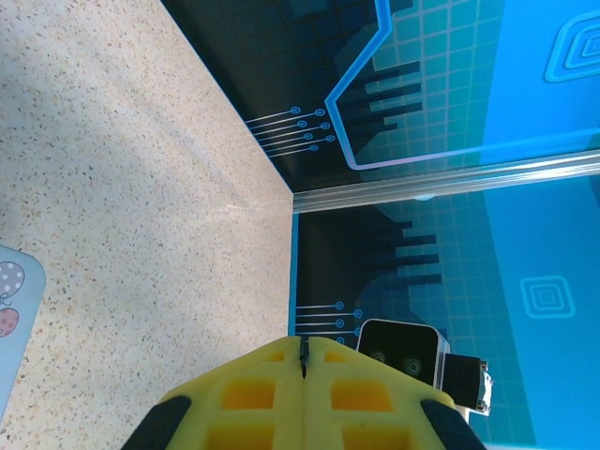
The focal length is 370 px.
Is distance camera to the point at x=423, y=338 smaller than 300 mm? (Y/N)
Y
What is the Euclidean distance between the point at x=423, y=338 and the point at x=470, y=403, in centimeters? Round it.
About 3 cm
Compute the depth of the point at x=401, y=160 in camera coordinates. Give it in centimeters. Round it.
About 76 cm
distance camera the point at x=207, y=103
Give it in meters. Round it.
About 0.52 m
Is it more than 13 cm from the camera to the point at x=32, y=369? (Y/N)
Y
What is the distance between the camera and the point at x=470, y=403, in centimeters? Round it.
About 17 cm
